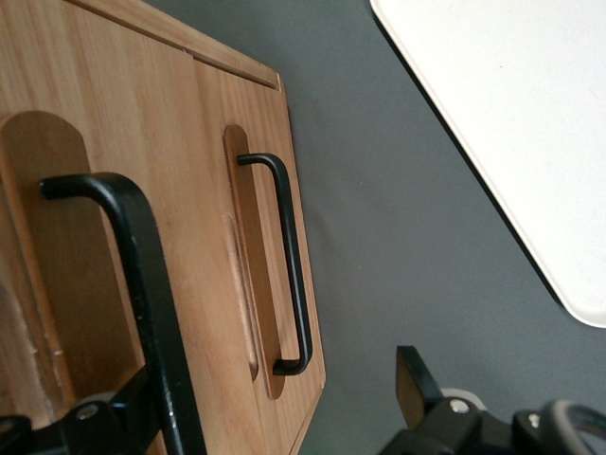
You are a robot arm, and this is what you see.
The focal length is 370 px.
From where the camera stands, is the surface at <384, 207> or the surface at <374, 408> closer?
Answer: the surface at <384, 207>
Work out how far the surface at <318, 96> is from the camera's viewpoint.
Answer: 35.9 cm
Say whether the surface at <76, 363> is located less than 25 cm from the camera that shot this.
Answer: yep
